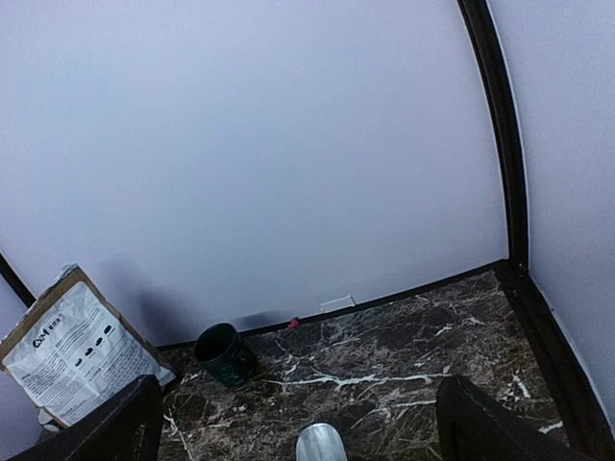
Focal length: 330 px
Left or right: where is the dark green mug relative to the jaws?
left
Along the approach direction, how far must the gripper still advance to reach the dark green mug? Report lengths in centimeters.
30.2
